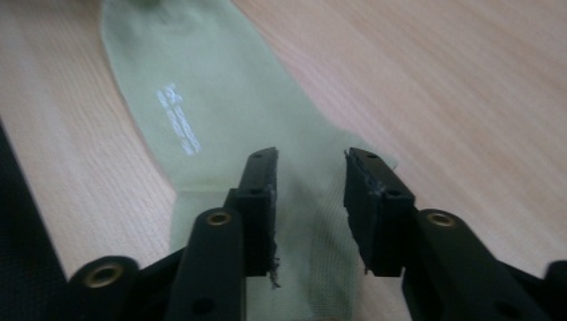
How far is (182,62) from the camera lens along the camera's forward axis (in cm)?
15.3

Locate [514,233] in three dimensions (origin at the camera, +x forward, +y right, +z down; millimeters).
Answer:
(122, 98, 31)

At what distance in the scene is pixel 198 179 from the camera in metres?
0.11

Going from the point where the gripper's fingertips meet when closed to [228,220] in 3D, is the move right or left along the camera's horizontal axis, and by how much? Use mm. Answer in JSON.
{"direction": "left", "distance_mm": 22}

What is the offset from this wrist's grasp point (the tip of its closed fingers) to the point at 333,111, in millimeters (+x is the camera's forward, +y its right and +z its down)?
(32, 16, -31)

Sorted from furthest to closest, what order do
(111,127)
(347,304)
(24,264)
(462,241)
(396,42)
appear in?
(396,42), (111,127), (24,264), (347,304), (462,241)

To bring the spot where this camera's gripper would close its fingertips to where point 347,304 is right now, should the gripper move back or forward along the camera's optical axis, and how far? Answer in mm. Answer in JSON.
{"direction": "back", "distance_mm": 20}

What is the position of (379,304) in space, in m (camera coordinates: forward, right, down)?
(0.102, 0.034, 0.051)

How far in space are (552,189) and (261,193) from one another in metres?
0.14

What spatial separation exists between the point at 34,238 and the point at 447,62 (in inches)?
8.40

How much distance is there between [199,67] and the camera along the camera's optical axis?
15.2 centimetres

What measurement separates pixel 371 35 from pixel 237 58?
77mm

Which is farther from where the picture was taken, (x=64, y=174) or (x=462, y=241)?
(x=64, y=174)

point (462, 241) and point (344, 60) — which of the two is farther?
point (344, 60)

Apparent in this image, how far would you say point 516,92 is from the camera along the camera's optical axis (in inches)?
5.92

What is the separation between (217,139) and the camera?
0.410 ft

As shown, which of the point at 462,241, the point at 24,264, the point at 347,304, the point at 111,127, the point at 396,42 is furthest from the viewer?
the point at 396,42

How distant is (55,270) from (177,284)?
0.321 feet

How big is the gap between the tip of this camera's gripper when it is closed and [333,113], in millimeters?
46

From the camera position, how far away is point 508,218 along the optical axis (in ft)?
0.41

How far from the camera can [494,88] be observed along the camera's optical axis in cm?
15.1

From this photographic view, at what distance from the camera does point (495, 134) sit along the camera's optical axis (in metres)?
0.14

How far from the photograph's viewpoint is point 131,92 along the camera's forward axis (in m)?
0.15

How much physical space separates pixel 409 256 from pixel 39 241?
0.455 ft

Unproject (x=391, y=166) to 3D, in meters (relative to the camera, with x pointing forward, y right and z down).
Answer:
(0.132, 0.049, 0.003)

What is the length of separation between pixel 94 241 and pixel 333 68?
13.8cm
